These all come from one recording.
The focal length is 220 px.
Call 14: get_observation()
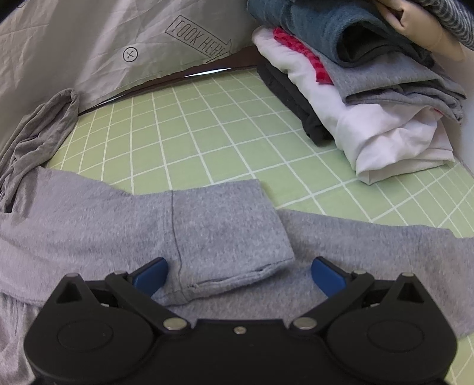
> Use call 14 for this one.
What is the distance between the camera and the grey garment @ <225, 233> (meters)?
0.144
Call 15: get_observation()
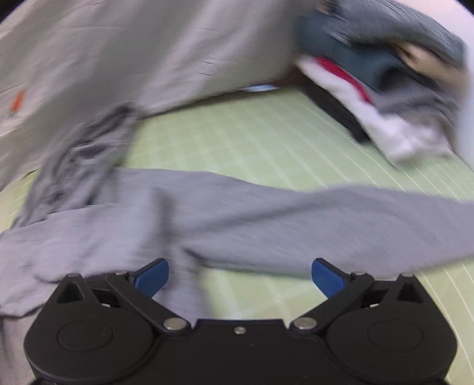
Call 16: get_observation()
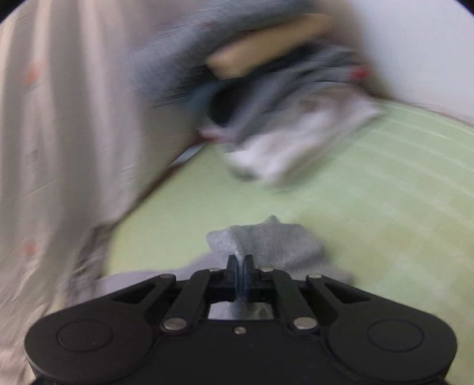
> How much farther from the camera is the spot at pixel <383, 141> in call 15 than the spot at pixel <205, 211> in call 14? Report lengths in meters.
0.103
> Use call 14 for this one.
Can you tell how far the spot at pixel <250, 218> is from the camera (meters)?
0.150
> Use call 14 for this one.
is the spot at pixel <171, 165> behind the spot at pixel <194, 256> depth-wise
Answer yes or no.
Yes.
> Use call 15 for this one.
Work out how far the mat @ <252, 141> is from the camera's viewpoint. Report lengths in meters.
0.328
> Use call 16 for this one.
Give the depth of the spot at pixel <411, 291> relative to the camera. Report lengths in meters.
0.121
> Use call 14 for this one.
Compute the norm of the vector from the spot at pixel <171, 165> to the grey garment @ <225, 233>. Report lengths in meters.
0.109
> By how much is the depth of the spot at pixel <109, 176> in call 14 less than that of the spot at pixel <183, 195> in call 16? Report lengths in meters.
0.228
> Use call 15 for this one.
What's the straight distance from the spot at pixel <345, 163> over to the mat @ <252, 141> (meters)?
0.141
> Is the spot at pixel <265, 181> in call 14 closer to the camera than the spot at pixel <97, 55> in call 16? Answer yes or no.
Yes.
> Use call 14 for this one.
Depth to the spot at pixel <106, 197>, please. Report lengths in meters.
0.181
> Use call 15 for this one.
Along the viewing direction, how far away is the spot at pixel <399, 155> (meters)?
0.244
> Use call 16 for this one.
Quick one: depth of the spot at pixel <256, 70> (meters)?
0.283
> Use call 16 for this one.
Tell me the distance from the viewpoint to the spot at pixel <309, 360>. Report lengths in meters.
0.039
